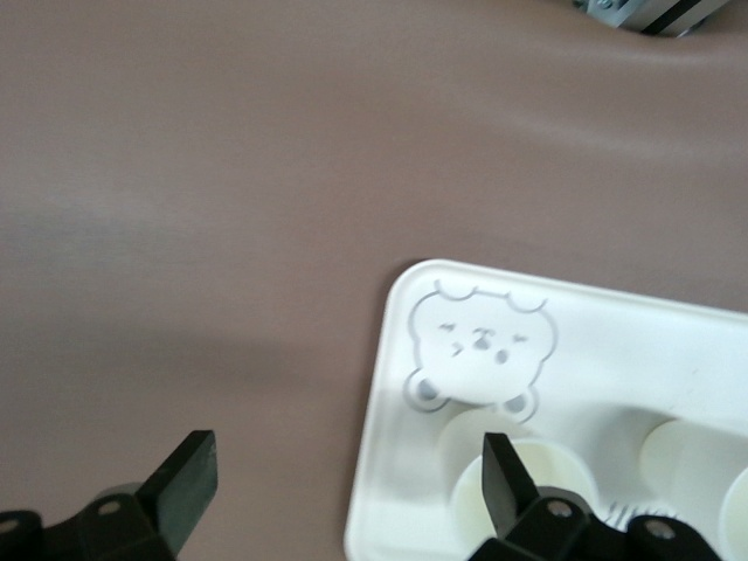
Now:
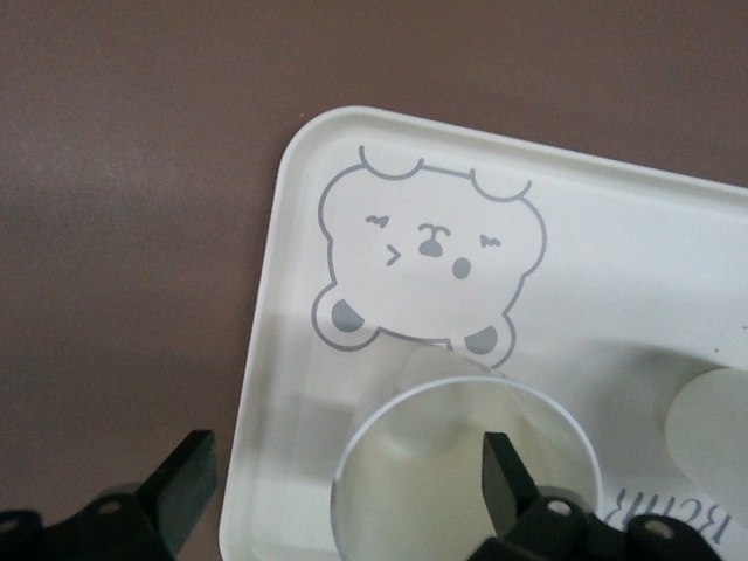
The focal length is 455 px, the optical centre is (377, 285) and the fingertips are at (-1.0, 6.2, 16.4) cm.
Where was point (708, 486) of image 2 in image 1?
[670, 501]
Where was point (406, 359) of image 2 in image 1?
[465, 418]
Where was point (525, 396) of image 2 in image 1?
[546, 444]
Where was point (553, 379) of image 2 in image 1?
[563, 429]
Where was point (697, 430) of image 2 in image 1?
[659, 463]
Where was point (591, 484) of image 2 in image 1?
[591, 498]
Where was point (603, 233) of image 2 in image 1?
[594, 331]
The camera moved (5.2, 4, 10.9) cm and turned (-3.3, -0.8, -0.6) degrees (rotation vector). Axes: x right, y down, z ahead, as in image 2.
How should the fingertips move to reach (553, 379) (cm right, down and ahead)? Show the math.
In image 1: (563, 429)
Lens distortion: small
Without the rotation = (563, 429) rotated by (3.3, 0.8, 0.6) degrees = (566, 403)
Shift in y = 403 - 379 = 24 px
Pixels from centre = 403 - 285 = 118 px
Depth = (focal length · move down - pixels from centre · move ahead) / shift = (455 · 4 - 118 · 10.9) / 24 = (1820 - 1286.2) / 24 = 533.8 / 24 = 22.2 cm
Right of the camera = (x - centre x) · depth / focal length = (553 - 377) · 22.2 / 455 = 8.6 cm
Down from the camera = (y - centre y) · depth / focal length = (379 - 285) · 22.2 / 455 = 4.6 cm
From the fingertips = (right, down, depth) - fingertips = (8.6, 4.6, 22.2) - (-1.0, 6.2, 16.4) = (9.6, -1.6, 5.8) cm
Would closing now pinch that exact spot? no
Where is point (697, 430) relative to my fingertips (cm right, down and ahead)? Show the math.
In image 1: (659, 463)
Lens distortion: small
Without the rotation = (659, 463) rotated by (3.3, 0.8, 0.6) degrees = (660, 438)
Shift in x = 660 - 697 = -37 px
Pixels from centre = 660 - 377 = 283 px
Depth = (focal length · move right - pixels from centre · move ahead) / shift = (455 · 5.2 - 283 · 10.9) / (-37) = (2366 - 3084.7) / (-37) = -718.7 / (-37) = 19.4 cm
Right of the camera ≈ 13.8 cm
Down from the camera ≈ 6.3 cm
From the fingertips = (right, down, depth) - fingertips = (13.8, 6.3, 19.4) - (-1.0, 6.2, 16.4) = (14.8, 0.1, 3.0) cm
Would closing now pinch that exact spot? no
